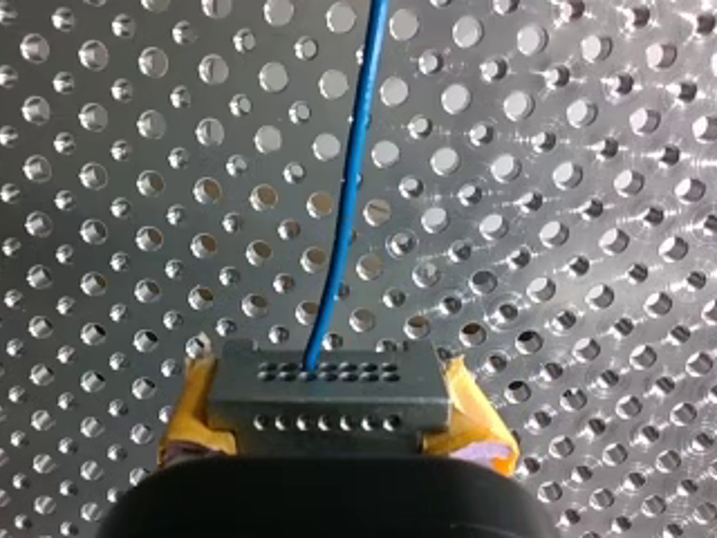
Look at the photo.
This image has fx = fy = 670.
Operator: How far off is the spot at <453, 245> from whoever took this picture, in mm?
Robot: The camera is 240 mm from the spot at <453, 245>.
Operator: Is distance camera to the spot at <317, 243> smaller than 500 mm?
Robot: yes
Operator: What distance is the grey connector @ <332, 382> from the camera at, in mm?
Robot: Looks like 114 mm.
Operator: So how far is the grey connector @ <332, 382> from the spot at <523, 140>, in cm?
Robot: My estimate is 14.1 cm.
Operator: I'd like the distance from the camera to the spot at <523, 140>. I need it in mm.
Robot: 227 mm from the camera.
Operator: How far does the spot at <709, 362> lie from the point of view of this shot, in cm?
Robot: About 25.1 cm from the camera.
